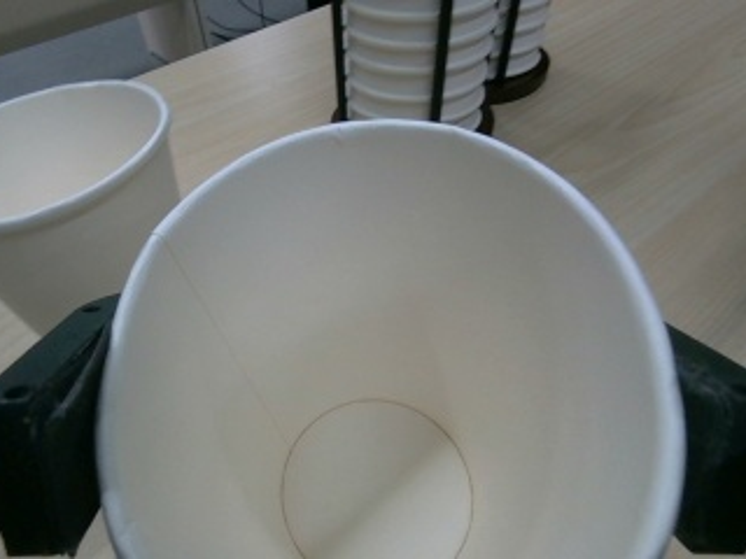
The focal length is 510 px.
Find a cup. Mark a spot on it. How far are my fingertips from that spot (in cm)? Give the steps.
Where the fingertips would meet: at (355, 313), depth ≈ 11.4 cm
Cup: at (378, 350), depth ≈ 12.5 cm
Ahead = object depth − fingertip depth = 12.5 − 11.4 = 1.1 cm
Right of the fingertips ≈ 0.7 cm
Down from the fingertips ≈ 1.0 cm
Straight-line distance = √(ahead² + right² + down²) = √(1.1² + 0.7² + 1.0²) = 1.6 cm
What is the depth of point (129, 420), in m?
0.072
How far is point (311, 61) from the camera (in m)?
0.422
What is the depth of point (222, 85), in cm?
40.9
